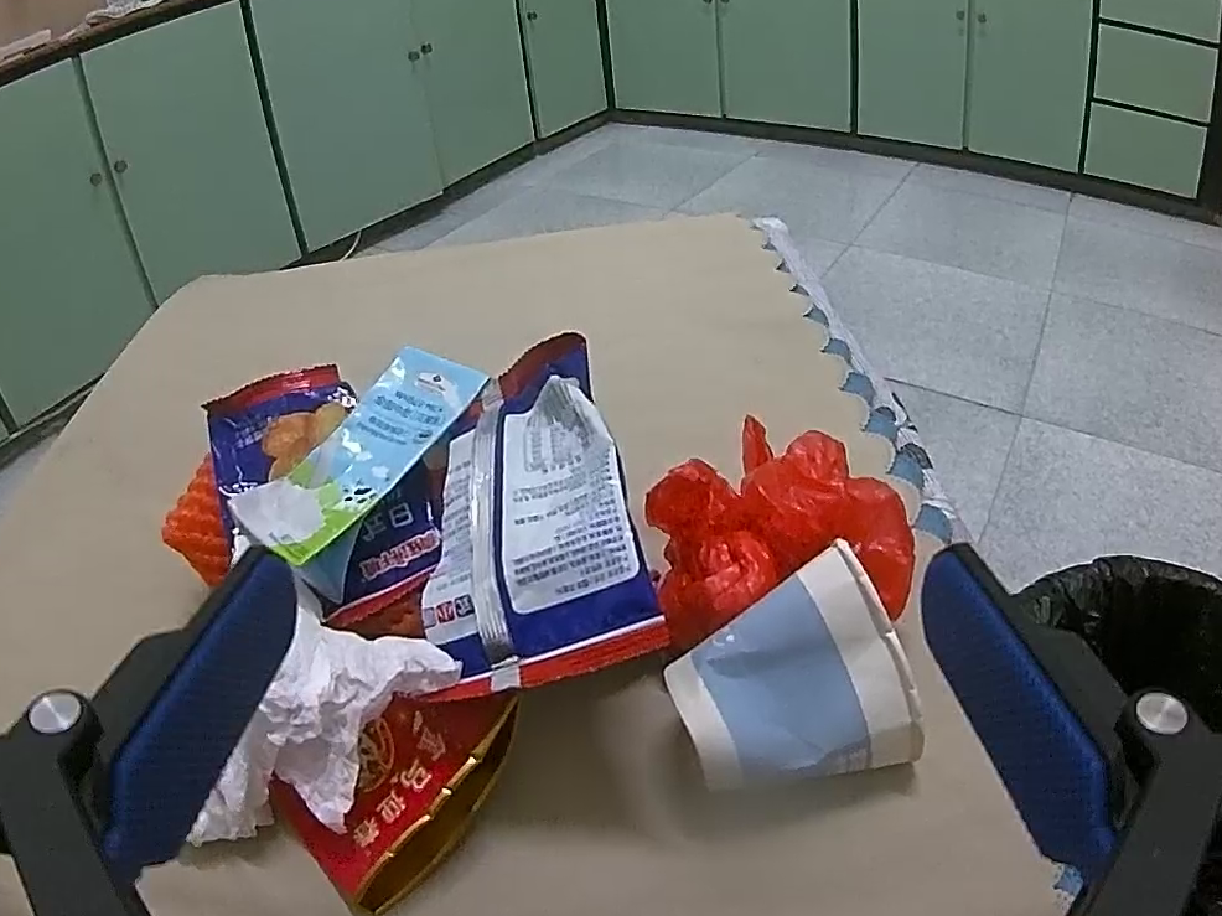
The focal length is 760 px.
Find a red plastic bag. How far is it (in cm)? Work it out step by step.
Position in the image: (780, 512)
Opposite edges: (666, 539), (903, 505)
Apparent span = √((903 − 666)² + (539 − 505)²) = 239 px
True span ≈ 9.4 cm
Depth = focal length × true span / apparent span = 760 × 9.4 / 239 = 29.9 cm
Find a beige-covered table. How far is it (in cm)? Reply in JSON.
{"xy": [606, 896], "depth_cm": 21.1}
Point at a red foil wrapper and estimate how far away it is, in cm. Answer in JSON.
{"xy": [408, 810], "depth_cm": 21.5}
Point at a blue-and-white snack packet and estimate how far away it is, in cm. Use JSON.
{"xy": [544, 512], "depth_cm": 25.0}
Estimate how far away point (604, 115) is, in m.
2.782
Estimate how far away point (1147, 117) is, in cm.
168.7
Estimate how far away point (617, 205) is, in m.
2.093
